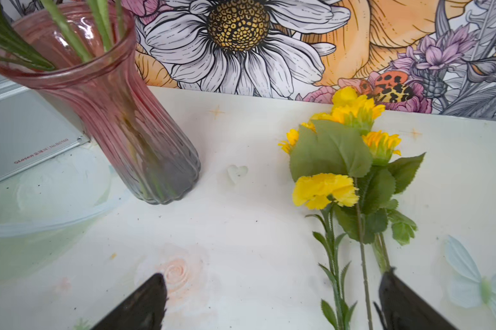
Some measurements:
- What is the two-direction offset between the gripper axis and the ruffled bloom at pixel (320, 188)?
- 5.3 cm to the right, 4.7 cm down
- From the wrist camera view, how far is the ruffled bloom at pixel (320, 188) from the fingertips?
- About 15.6 cm
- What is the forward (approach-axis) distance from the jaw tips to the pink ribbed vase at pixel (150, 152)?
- About 15.5 cm
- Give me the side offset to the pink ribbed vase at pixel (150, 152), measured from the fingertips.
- 13.8 cm to the left
